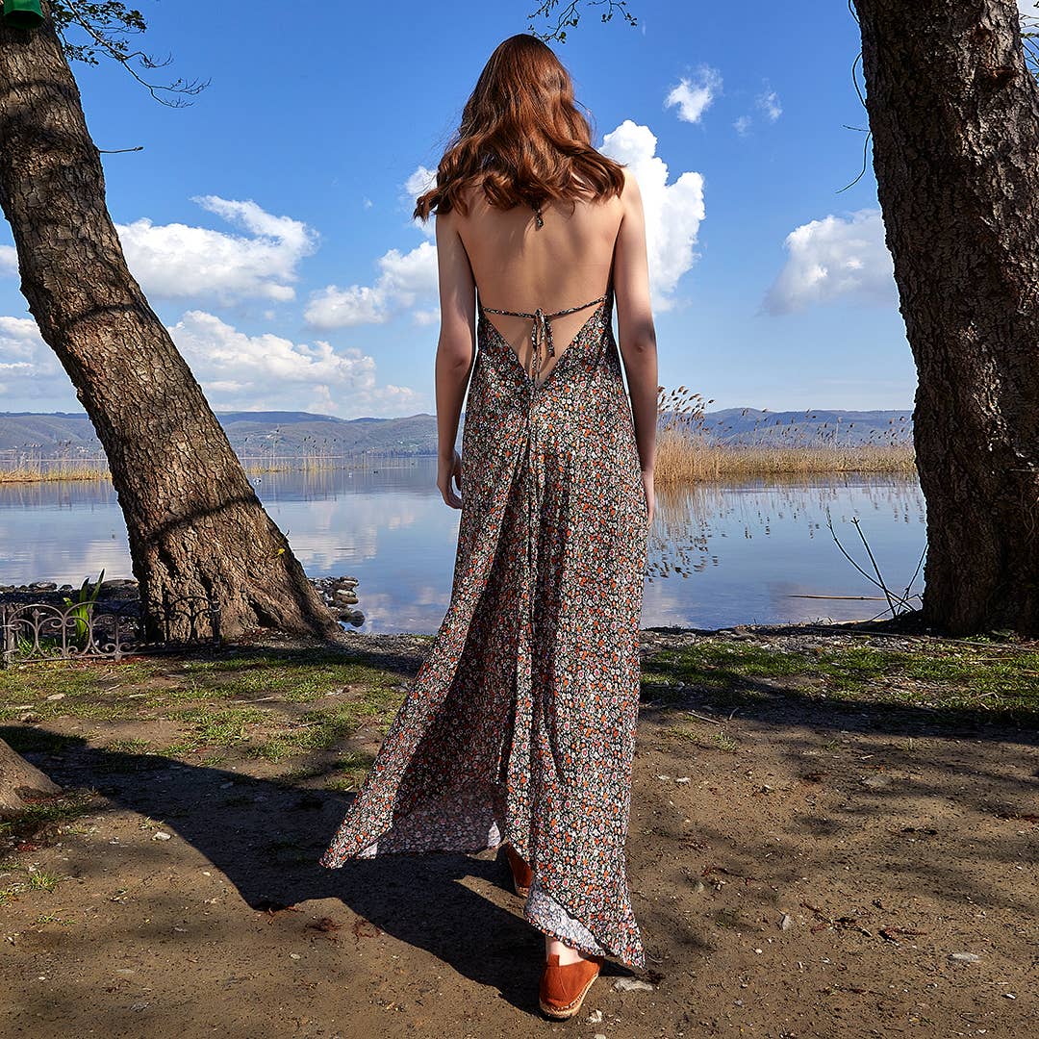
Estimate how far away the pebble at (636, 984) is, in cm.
210.9
